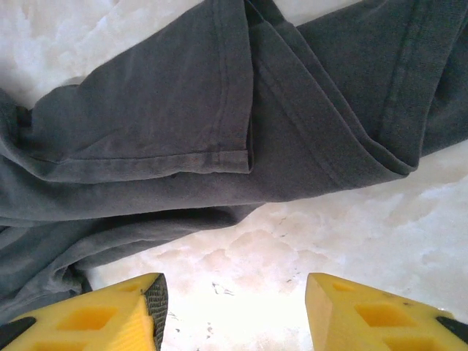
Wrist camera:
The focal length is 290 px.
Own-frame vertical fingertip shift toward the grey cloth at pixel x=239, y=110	up
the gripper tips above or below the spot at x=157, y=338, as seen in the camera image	above
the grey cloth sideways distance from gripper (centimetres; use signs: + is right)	0.3
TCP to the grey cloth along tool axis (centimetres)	10.5
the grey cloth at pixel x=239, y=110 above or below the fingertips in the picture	above
